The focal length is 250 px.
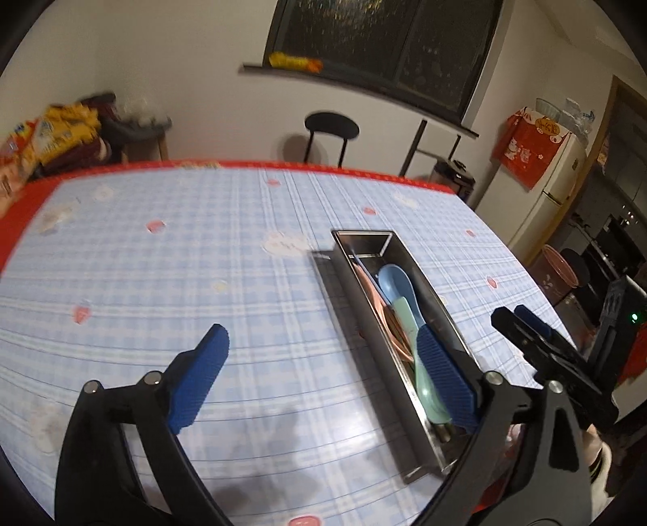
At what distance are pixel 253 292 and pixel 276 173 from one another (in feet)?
0.959

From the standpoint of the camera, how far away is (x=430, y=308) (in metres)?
0.266

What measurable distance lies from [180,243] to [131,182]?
22.4 cm

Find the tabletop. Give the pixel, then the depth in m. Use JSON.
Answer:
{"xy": [161, 283], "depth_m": 0.231}

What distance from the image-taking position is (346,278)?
27.9 cm

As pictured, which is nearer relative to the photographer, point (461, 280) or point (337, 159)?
point (461, 280)

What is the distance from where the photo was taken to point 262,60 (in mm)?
820

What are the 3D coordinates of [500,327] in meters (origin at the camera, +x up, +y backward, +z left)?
(-0.053, -0.154, -0.138)

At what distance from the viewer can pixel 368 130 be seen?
1.227 metres

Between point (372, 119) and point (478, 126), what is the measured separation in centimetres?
89.3

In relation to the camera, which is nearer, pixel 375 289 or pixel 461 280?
pixel 375 289

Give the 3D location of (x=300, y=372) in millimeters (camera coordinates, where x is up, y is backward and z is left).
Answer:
(-100, -207, 21)

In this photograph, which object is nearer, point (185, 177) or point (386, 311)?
point (386, 311)

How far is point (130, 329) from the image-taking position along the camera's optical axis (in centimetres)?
18.1

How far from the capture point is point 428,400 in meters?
0.197

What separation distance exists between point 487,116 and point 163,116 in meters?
1.971

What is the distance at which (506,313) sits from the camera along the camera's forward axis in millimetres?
152

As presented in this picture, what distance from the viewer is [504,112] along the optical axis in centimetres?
126.5
